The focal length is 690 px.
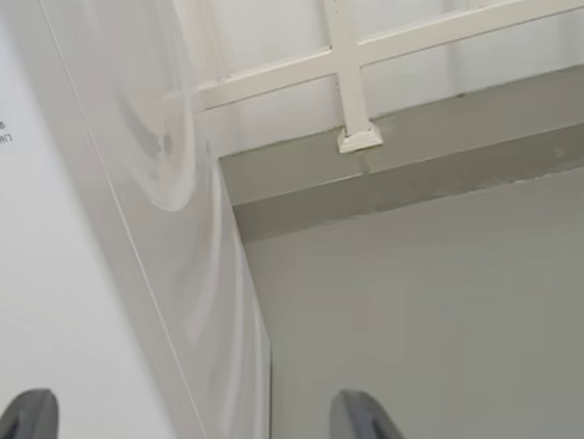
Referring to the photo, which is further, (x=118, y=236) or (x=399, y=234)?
(x=399, y=234)

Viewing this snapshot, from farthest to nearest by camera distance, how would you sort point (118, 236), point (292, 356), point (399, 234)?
point (399, 234) > point (292, 356) > point (118, 236)

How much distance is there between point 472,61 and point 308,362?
0.61m

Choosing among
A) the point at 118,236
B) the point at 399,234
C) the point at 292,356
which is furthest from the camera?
the point at 399,234

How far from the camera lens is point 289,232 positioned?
3.756ft

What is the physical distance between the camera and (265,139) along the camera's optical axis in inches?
46.66

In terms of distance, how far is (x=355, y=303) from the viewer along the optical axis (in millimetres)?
918

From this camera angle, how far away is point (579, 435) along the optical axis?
25.52 inches

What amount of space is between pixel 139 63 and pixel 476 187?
2.488 ft

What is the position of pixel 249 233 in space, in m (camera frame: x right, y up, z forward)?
(-0.068, -0.025, 1.125)

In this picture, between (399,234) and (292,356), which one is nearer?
(292,356)

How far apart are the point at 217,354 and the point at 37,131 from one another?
10.48 inches

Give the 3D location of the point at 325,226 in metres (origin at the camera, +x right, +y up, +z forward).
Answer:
(0.051, -0.014, 1.142)

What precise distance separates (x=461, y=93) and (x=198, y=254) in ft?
2.64

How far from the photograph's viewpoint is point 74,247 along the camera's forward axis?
333mm

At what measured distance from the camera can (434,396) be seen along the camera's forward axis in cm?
73.3

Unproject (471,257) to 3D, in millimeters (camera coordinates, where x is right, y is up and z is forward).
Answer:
(231, -54, 964)

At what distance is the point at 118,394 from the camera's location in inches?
14.66

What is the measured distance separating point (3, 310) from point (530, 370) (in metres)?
0.56

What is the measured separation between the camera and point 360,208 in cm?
113.4

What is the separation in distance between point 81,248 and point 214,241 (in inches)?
10.63

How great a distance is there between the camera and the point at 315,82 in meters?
1.14
